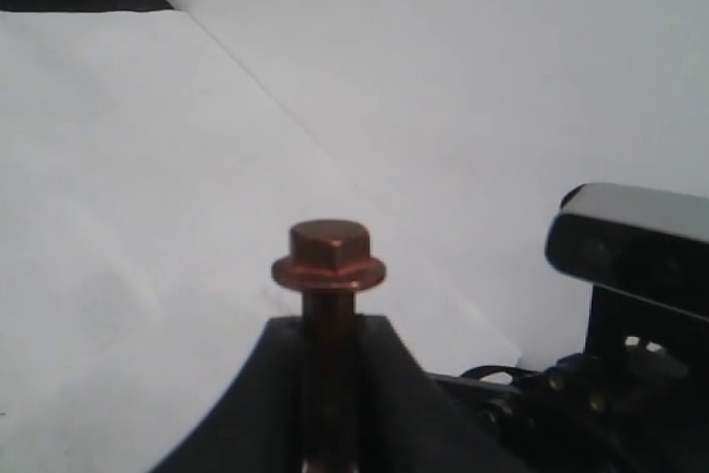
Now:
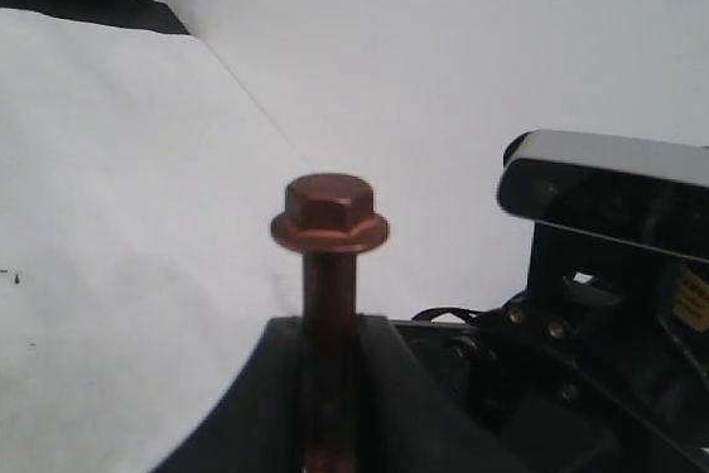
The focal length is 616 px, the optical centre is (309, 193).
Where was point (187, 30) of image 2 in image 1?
[169, 4]
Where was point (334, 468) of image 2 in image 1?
moved
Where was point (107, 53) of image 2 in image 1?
[78, 45]
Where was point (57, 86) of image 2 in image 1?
[20, 93]
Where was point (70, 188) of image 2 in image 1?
[39, 213]
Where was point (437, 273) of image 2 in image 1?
[461, 249]
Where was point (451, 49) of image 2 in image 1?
[460, 3]
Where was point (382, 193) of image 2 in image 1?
[396, 167]
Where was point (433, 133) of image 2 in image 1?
[446, 98]
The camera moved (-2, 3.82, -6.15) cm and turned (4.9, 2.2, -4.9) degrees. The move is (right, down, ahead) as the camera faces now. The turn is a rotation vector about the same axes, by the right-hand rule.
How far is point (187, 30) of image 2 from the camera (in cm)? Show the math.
Same point in image 1: (169, 4)
Lens distortion: small
With the camera's turn undone = (169, 4) rotated by (-4.9, -2.2, 4.9) degrees = (162, 47)
Disparity in x = 162 - 187 = -25 px
Pixels from centre = 162 - 309 = -147 px
Depth = (focal length × move right - pixels from centre × move ahead) / disparity = (616 × (-2) - (-147) × (-6.15)) / (-25) = (-1232 - 904.05) / (-25) = -2136.05 / (-25) = 85.4 cm
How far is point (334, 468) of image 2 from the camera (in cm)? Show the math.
Same point in image 1: it moved, so can't triangulate
Depth ≈ 10.5 cm
